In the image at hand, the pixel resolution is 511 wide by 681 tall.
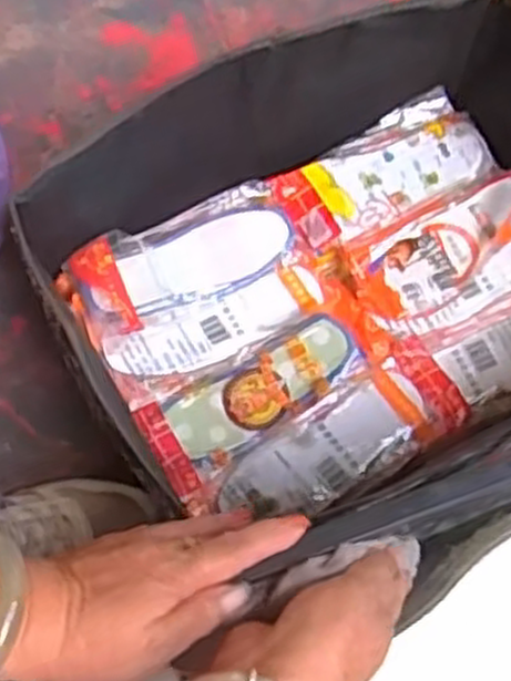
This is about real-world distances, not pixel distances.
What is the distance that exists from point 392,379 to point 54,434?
28.4 cm

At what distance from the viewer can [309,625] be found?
0.380 metres

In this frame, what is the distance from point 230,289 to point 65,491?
0.684 feet

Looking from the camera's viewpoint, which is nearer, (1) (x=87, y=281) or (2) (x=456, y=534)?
(2) (x=456, y=534)

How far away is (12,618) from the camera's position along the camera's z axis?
370 mm

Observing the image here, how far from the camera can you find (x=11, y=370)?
2.484ft

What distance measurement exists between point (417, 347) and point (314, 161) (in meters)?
0.185

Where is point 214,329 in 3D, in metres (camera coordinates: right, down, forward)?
(-0.034, -0.007, 0.716)

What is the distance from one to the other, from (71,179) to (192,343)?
0.158 meters

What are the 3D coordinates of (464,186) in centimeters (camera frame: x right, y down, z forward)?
(17.5, -12.6, 78.5)

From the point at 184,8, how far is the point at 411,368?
1.456ft

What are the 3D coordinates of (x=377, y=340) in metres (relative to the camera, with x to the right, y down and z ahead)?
(0.096, 0.003, 0.721)

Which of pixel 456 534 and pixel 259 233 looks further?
pixel 259 233

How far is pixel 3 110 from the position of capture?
0.873 m

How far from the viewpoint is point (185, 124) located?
69.1 cm

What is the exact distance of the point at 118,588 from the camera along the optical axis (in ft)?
1.272

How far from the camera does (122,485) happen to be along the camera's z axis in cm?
68.1

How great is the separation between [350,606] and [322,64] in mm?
462

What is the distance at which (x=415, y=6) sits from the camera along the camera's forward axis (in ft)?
2.317

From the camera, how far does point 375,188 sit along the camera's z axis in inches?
30.75
